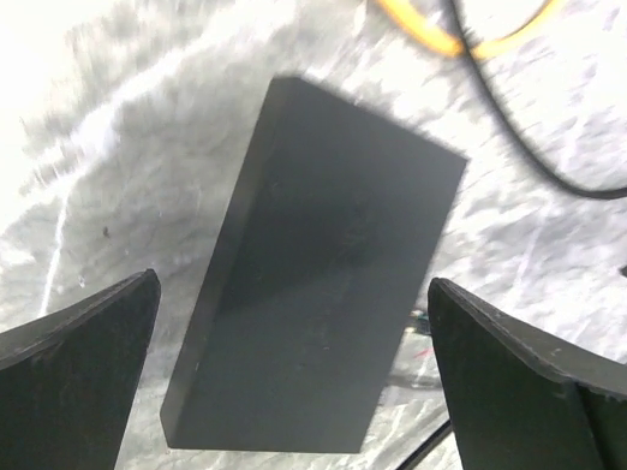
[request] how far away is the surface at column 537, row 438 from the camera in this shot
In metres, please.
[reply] Maybe 0.077 metres.
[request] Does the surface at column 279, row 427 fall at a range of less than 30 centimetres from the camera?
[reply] Yep.
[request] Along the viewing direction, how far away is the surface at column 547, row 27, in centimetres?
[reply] I'd estimate 26.0 centimetres.
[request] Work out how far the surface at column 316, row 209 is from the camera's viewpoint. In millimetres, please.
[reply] Roughly 194 millimetres from the viewpoint.
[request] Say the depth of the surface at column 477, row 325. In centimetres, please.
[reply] 10.4 centimetres from the camera.
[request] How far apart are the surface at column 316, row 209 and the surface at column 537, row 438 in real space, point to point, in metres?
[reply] Straight line: 0.130 metres.
